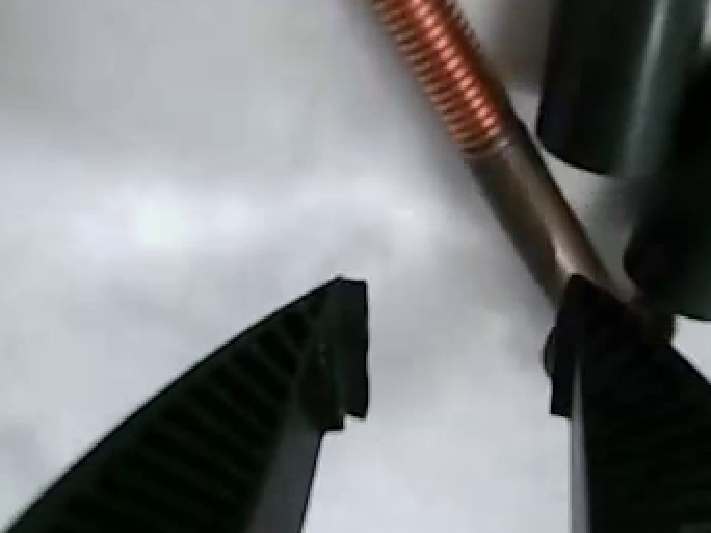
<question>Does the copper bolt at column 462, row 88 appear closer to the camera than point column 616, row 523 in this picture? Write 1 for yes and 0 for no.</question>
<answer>0</answer>
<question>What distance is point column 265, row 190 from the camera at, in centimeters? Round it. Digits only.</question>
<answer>14</answer>
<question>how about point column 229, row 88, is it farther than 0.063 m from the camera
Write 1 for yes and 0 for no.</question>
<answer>1</answer>
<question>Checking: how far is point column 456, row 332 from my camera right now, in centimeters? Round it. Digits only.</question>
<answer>15</answer>
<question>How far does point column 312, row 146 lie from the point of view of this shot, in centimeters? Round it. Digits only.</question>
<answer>13</answer>
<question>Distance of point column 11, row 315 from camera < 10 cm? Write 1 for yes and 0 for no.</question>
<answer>0</answer>
